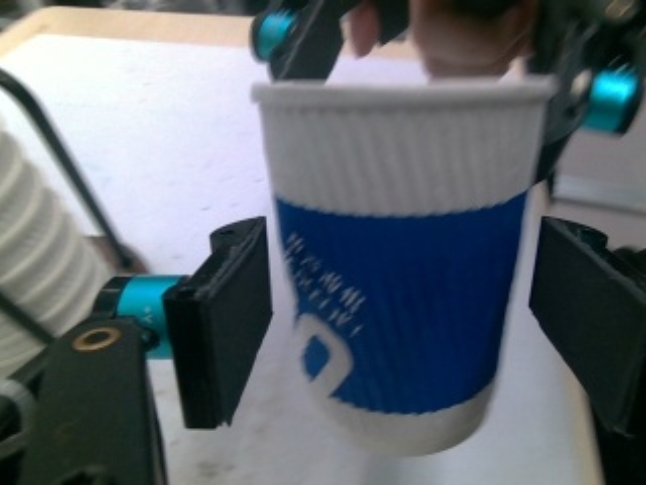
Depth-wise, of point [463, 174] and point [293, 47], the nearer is point [463, 174].
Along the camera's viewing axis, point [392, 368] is eleven centimetres out.
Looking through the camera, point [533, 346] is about twenty-two centimetres away.
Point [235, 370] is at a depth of nine centimetres.
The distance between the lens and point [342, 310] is ten centimetres.
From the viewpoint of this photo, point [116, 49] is forty-eight centimetres away.
